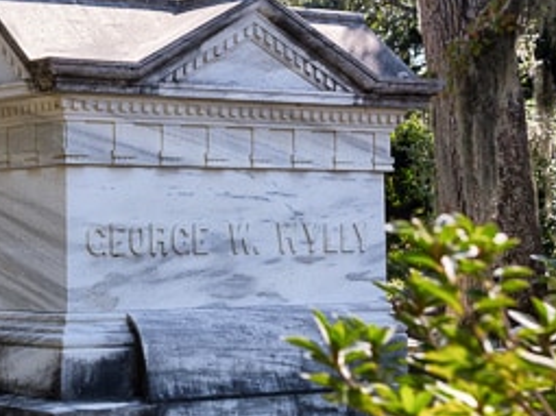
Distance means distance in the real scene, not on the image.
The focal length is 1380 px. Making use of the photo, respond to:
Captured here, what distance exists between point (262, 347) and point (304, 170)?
1097mm

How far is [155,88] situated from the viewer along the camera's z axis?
7070mm

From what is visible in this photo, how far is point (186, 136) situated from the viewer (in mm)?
7306

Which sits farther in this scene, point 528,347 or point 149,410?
point 149,410

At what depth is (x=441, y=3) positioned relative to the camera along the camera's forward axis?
1223cm

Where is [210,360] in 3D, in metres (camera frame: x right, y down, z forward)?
(-0.35, 0.78, 7.06)

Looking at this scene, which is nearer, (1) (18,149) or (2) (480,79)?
(1) (18,149)

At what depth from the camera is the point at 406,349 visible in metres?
2.00

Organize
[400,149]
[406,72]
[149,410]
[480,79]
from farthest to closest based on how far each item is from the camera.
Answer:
[400,149] > [480,79] > [406,72] > [149,410]

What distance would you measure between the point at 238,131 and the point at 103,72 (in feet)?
3.26

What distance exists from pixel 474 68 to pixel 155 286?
527cm

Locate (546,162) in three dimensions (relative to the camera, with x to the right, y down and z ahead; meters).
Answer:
(3.14, -0.55, 16.91)

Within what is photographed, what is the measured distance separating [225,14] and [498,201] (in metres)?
5.19

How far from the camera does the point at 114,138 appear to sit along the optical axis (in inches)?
276

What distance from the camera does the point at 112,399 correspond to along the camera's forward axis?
6780 millimetres

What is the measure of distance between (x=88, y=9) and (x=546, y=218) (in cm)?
1466

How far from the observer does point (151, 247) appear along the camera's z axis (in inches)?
282

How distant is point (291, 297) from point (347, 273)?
1.50 feet

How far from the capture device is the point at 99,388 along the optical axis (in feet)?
22.2

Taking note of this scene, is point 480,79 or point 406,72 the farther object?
point 480,79

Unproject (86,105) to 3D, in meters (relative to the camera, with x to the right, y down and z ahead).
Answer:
(-0.96, -0.52, 6.89)

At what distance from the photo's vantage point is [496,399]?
1.79 meters

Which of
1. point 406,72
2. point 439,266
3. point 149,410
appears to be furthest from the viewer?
point 406,72
